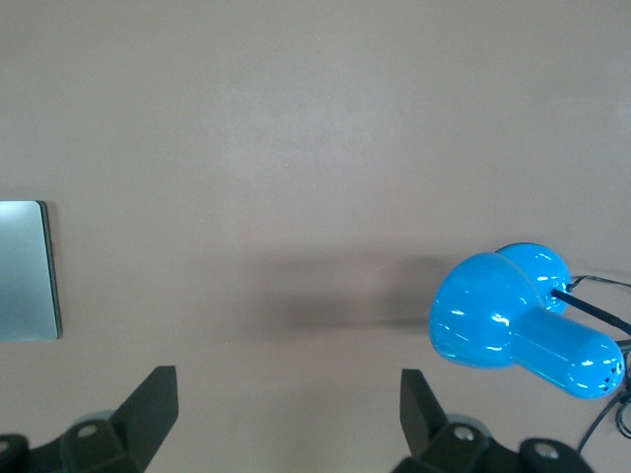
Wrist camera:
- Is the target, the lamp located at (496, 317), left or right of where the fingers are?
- right
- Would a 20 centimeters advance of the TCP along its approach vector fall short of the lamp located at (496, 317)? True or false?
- false
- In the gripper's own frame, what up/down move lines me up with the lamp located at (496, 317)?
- 2.9 centimeters down
